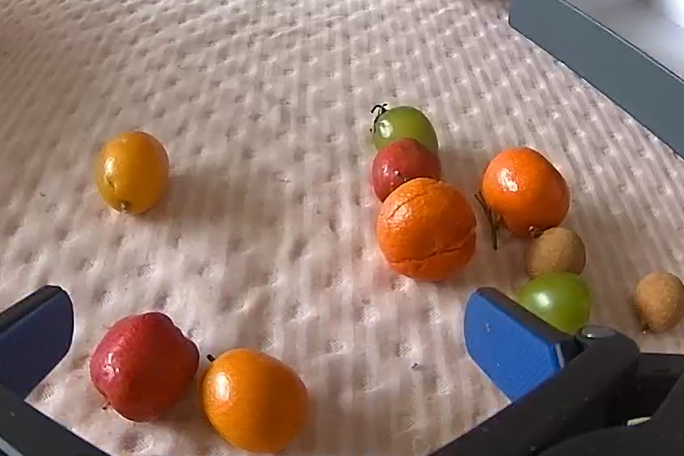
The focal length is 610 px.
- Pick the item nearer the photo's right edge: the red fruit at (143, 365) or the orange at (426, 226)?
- the orange
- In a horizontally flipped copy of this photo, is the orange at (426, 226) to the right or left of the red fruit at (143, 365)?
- left
